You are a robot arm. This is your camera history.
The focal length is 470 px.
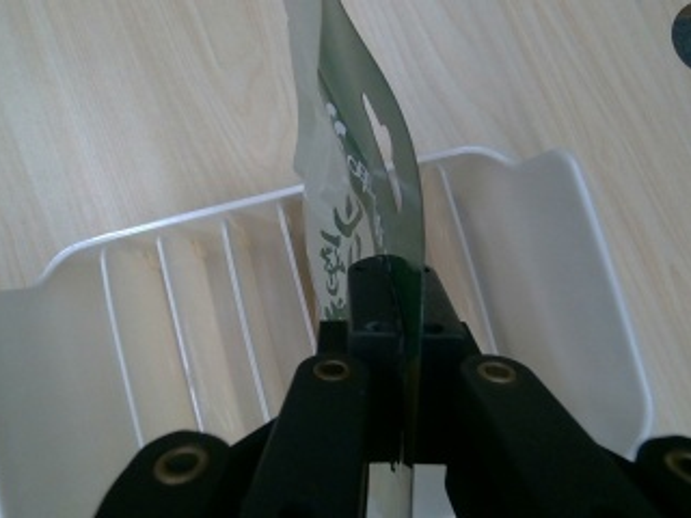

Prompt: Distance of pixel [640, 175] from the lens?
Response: ~0.278 m

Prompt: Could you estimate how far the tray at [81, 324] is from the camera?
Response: ~0.231 m

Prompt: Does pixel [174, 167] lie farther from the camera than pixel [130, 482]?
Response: Yep

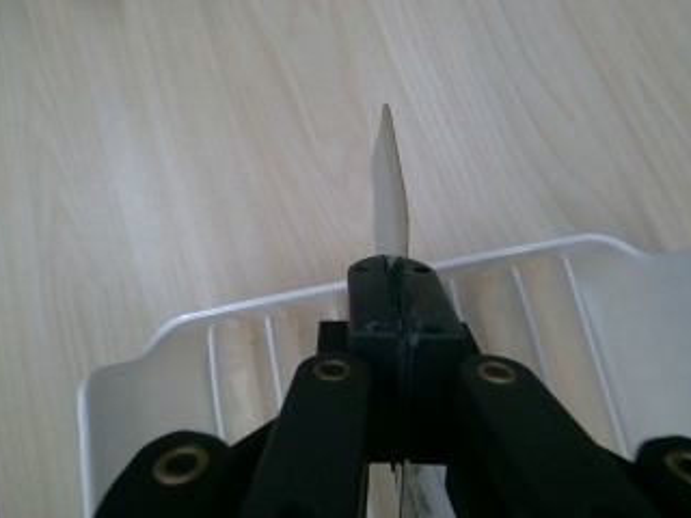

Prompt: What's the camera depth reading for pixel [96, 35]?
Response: ~0.299 m

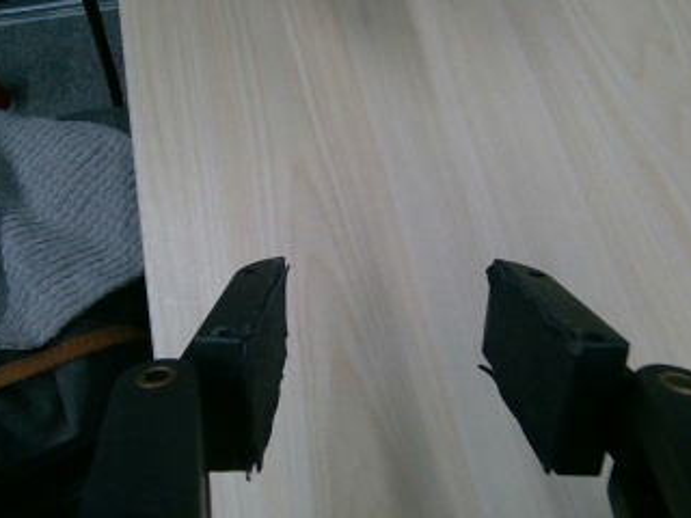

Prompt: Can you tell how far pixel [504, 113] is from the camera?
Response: ~0.215 m

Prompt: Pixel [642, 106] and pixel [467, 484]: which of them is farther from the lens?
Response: Pixel [642, 106]

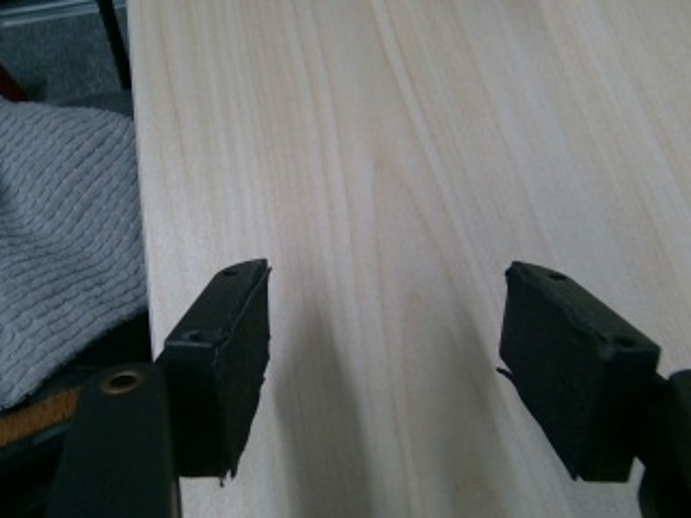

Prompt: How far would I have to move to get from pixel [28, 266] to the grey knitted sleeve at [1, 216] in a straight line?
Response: ~0.039 m

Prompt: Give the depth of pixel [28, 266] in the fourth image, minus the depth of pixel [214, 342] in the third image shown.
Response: 0.135 m

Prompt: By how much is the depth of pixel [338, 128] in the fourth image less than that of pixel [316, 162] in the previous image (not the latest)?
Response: 0.067 m

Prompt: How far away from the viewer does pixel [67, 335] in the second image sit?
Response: ~0.260 m

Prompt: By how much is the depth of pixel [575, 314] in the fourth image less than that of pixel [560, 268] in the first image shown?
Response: 0.140 m

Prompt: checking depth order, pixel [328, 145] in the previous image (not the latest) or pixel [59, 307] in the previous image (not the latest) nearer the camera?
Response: Pixel [328, 145] in the previous image (not the latest)

